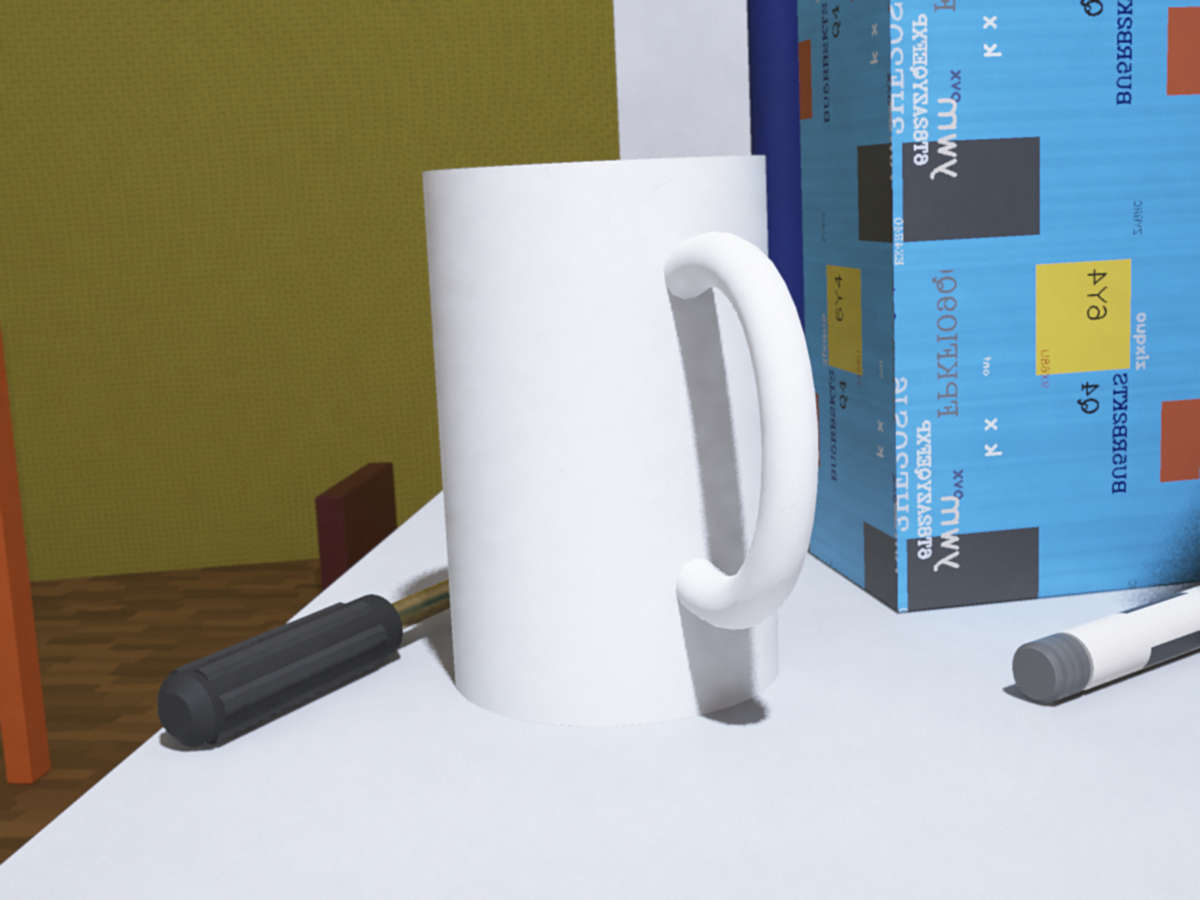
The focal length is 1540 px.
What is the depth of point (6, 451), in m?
1.953
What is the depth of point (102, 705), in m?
2.308
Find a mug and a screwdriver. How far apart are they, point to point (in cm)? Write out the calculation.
Mug: at (617, 435), depth ~ 28.9 cm
Screwdriver: at (288, 665), depth ~ 31.1 cm
Difference across the image ~ 8.1 cm
Depth difference = 31.1 - 28.9 = 2.2 cm
Total distance = sqrt(difference across the image**2 + depth difference**2) = sqrt(8.1**2 + 2.2**2) = 8.4 cm
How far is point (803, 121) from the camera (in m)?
0.403
